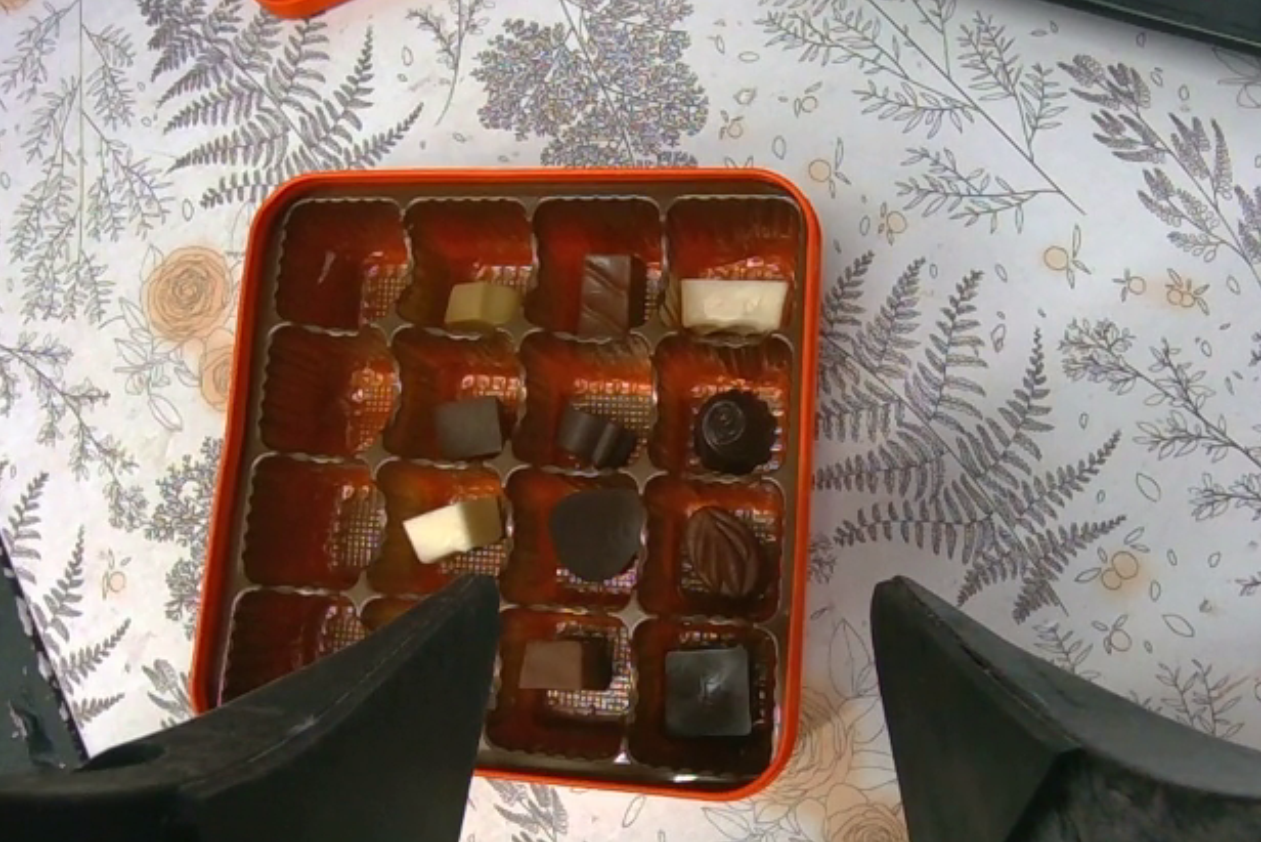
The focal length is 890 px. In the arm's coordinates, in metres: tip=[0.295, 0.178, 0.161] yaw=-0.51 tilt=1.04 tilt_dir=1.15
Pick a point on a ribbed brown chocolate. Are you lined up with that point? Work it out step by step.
Ribbed brown chocolate: at (725, 550)
Going straight down, the gripper lands at: (752, 612)
Offset right in the picture ≈ -0.008 m
Offset up in the picture ≈ 0.021 m
Picture right, in the arm's axes = (cos(yaw), sin(yaw)) = (cos(-0.51), sin(-0.51)) = (0.873, -0.488)
Picture up, in the arm's axes = (-sin(yaw), cos(yaw)) = (0.488, 0.873)
Move = offset right × picture right + offset up × picture up = -0.008 × (0.873, -0.488) + 0.021 × (0.488, 0.873) = (0.003, 0.022) m
Target = tip + move = (0.295, 0.178) + (0.003, 0.022) = (0.298, 0.200) m
Length of the move = √(0.003² + 0.022²) = 0.022 m
Lined up (within 0.02 m)? 0.022 ≥ 0.02, so no
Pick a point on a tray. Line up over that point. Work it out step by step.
Tray: at (369, 240)
Going straight down, the gripper lands at: (752, 612)
Offset right in the picture ≈ -0.132 m
Offset up in the picture ≈ 0.130 m
Picture right, in the arm's axes = (cos(yaw), sin(yaw)) = (cos(-0.51), sin(-0.51)) = (0.873, -0.488)
Picture up, in the arm's axes = (-sin(yaw), cos(yaw)) = (0.488, 0.873)
Move = offset right × picture right + offset up × picture up = -0.132 × (0.873, -0.488) + 0.130 × (0.488, 0.873) = (-0.052, 0.178) m
Target = tip + move = (0.295, 0.178) + (-0.052, 0.178) = (0.243, 0.356) m
Length of the move = √((-0.052)² + 0.178²) = 0.185 m
Lined up already (within 0.02 m)? 0.185 ≥ 0.02, so no
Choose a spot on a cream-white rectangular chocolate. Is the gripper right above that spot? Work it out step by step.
Cream-white rectangular chocolate: at (459, 527)
Going straight down, the gripper lands at: (752, 612)
Offset right in the picture ≈ -0.092 m
Offset up in the picture ≈ 0.028 m
Picture right, in the arm's axes = (cos(yaw), sin(yaw)) = (cos(-0.51), sin(-0.51)) = (0.873, -0.488)
Picture up, in the arm's axes = (-sin(yaw), cos(yaw)) = (0.488, 0.873)
Move = offset right × picture right + offset up × picture up = -0.092 × (0.873, -0.488) + 0.028 × (0.488, 0.873) = (-0.067, 0.069) m
Target = tip + move = (0.295, 0.178) + (-0.067, 0.069) = (0.228, 0.247) m
Length of the move = √((-0.067)² + 0.069²) = 0.096 m
Lined up (within 0.02 m)? 0.096 ≥ 0.02, so no
